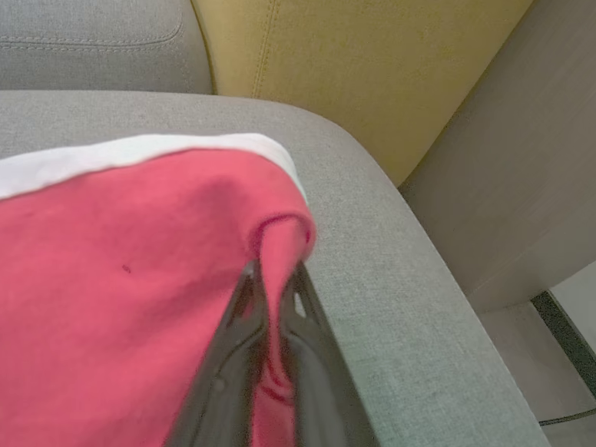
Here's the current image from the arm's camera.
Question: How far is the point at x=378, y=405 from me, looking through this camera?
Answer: 173mm

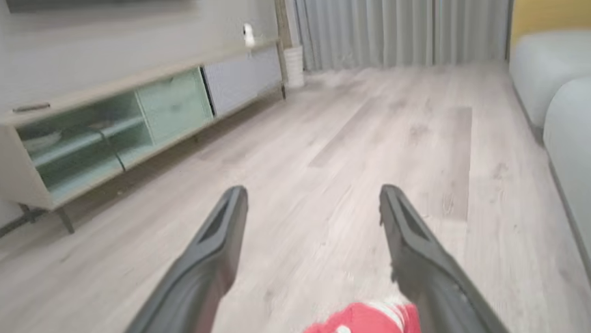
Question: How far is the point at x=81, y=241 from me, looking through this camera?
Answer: 1395mm

